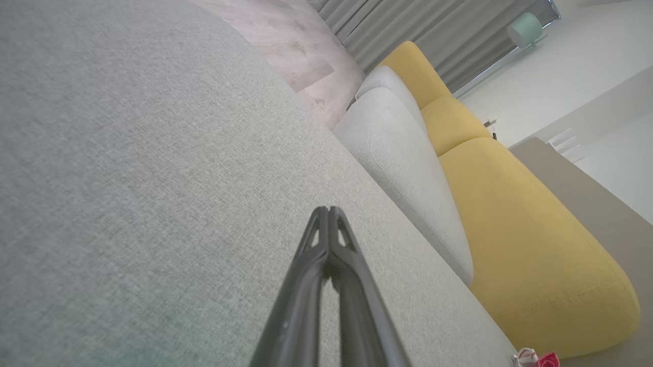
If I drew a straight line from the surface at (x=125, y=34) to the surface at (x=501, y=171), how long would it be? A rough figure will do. roughly 132 centimetres
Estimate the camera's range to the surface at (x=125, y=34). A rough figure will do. roughly 18 centimetres
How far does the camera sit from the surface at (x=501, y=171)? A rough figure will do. roughly 111 centimetres
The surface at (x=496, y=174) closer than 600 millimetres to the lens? no
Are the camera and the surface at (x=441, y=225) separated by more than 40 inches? no
